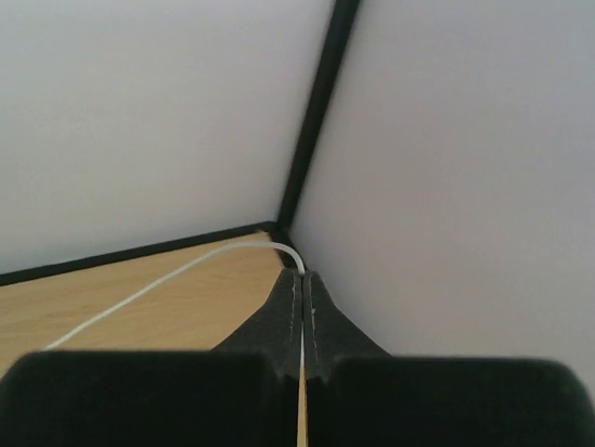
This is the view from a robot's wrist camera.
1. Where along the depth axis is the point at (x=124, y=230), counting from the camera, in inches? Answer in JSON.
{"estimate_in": 29.5}
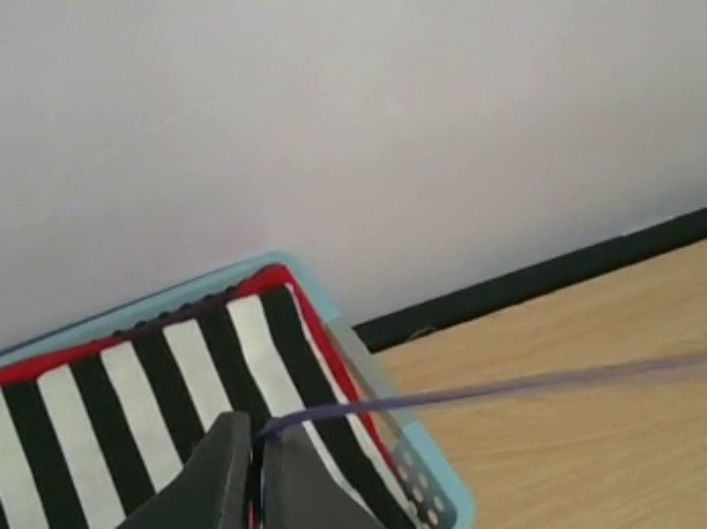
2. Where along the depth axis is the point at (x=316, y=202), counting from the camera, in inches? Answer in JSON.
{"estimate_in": 18.9}
